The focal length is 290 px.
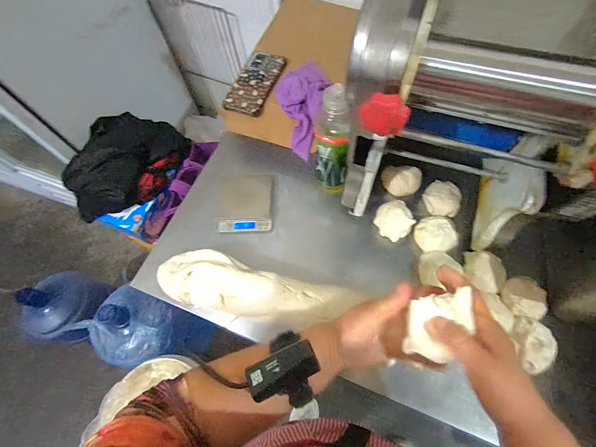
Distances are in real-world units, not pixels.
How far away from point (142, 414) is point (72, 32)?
3.394 ft

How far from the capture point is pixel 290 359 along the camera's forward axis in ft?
0.92

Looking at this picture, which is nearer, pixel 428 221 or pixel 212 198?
pixel 428 221

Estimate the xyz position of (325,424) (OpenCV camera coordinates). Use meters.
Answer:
(0.040, 0.290, 0.422)

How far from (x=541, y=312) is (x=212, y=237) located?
0.58m

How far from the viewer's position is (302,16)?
0.75m

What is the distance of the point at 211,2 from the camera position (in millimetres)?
915

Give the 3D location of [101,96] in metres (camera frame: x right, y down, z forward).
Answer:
(-0.648, -0.418, 0.966)

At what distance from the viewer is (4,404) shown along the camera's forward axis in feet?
3.51

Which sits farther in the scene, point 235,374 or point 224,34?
point 224,34

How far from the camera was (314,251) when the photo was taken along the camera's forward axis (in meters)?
0.59

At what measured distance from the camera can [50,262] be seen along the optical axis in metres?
1.58

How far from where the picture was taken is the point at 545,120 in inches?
12.09

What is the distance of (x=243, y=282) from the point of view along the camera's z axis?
0.47 m

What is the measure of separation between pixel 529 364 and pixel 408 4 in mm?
502

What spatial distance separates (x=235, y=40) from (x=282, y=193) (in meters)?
0.68

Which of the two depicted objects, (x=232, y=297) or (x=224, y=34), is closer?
(x=232, y=297)

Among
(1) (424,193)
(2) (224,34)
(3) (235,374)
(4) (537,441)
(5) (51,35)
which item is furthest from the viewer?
(2) (224,34)

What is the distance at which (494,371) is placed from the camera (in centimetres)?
25.4

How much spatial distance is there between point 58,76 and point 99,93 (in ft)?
0.39

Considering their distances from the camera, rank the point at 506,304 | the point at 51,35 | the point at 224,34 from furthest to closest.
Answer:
the point at 224,34 > the point at 51,35 > the point at 506,304

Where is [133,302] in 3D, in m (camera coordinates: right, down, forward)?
(-0.515, 0.247, 0.920)

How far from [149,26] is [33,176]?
2.991ft
